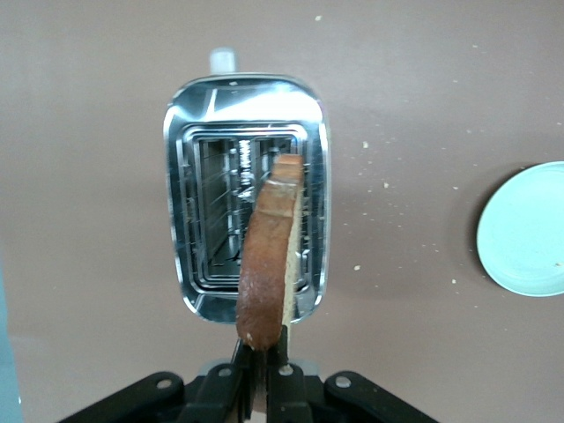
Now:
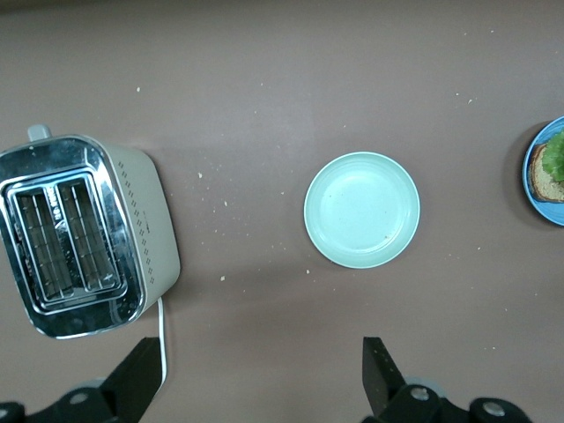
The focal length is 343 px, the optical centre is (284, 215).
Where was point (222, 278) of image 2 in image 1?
[356, 268]
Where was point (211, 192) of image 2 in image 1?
[371, 168]
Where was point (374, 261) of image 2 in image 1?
[532, 288]
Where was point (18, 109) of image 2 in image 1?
[162, 13]
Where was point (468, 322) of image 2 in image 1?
out of view
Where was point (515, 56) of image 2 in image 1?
out of view
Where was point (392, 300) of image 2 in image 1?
[536, 332]
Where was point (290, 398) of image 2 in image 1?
hidden
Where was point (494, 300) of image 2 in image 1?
out of view
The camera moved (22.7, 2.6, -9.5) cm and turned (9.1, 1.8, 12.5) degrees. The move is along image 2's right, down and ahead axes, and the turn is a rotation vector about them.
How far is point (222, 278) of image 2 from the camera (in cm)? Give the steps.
In image 1: (356, 268)
Lens distortion: small
Without the rotation = (356, 268) rotated by (-9.1, -1.8, -12.5) degrees = (363, 308)
Parallax in x = 363 - 222 = 141 px
Pixels from centre = 363 - 284 = 79 px
Depth = (focal length · move right - pixels from centre · move ahead) / parallax = (343 · 22.7 - 79 · (-9.5)) / 141 = (7786.1 - (-750.5)) / 141 = 8536.6 / 141 = 60.5 cm
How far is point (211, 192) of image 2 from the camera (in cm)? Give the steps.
In image 1: (371, 168)
Lens distortion: small
Without the rotation = (371, 168) rotated by (-9.1, -1.8, -12.5) degrees = (353, 206)
Parallax in x = 353 - 211 = 142 px
Pixels from centre = 353 - 284 = 69 px
Depth = (focal length · move right - pixels from centre · move ahead) / parallax = (343 · 22.7 - 69 · (-9.5)) / 142 = (7786.1 - (-655.5)) / 142 = 8441.6 / 142 = 59.4 cm
